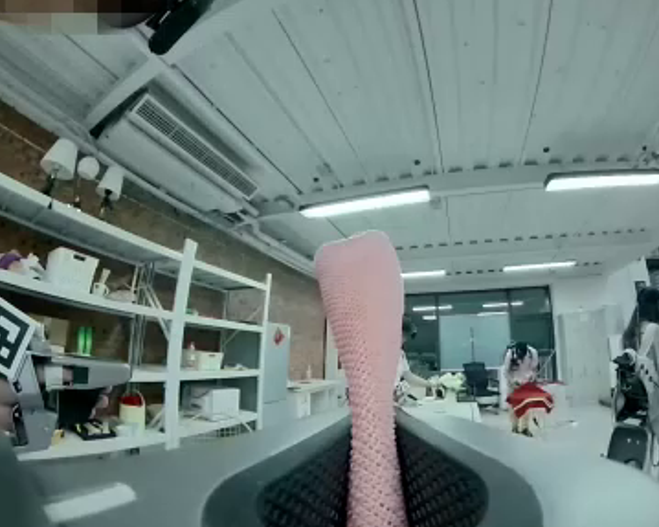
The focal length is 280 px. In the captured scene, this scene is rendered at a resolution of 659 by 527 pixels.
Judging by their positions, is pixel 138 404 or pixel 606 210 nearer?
pixel 138 404

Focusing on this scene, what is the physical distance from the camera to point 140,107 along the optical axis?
1619mm

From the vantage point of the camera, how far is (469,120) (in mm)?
1769

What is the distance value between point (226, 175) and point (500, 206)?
2.933m

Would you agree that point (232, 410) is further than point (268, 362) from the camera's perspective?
No

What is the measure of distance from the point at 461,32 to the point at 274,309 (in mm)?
3784

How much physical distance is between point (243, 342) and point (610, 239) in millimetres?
5272

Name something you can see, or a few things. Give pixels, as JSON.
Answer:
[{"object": "cloth", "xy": [368, 397]}]

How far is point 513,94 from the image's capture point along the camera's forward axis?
1455mm

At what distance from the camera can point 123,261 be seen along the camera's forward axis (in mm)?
2167

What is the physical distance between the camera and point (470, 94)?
155.3 centimetres

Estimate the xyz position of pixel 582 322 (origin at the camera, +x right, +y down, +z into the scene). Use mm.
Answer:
(4550, 1087, 3710)

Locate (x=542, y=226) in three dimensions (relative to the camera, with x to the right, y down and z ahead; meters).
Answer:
(2.899, -0.528, 3.107)

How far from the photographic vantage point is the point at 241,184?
2474 millimetres

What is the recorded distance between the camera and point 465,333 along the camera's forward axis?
489.5 centimetres

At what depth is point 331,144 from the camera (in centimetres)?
224.2

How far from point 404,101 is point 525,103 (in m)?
0.878

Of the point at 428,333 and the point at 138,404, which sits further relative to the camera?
the point at 428,333
